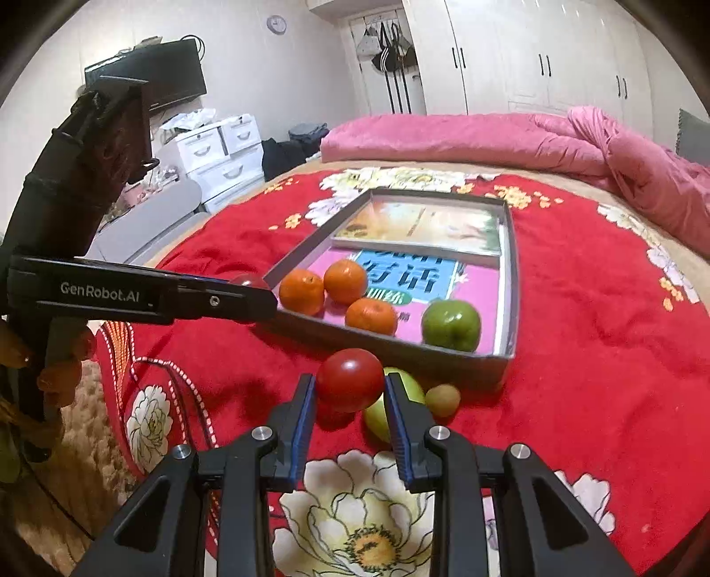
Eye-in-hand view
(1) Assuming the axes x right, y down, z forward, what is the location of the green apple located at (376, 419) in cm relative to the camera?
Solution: (1.4, 6.3, 14.9)
